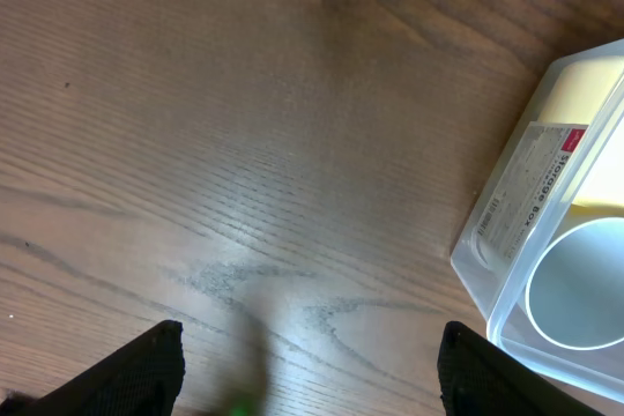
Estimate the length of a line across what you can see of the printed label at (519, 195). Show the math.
True span ≈ 7.9 cm
Edges: (491, 247), (559, 124)
Span in pixels = √((559 − 491)² + (247 − 124)²) = 141 px
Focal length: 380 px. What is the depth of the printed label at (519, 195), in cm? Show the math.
Distance from the camera = focal length × true span ÷ span in pixels = 380 × 7.9 ÷ 141 = 21.3 cm
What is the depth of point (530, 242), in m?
0.18
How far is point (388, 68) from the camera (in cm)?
25.1
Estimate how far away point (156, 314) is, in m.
0.30
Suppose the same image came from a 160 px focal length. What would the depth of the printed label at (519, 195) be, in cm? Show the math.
Distance from the camera = focal length × true span ÷ span in pixels = 160 × 7.9 ÷ 141 = 9.0 cm
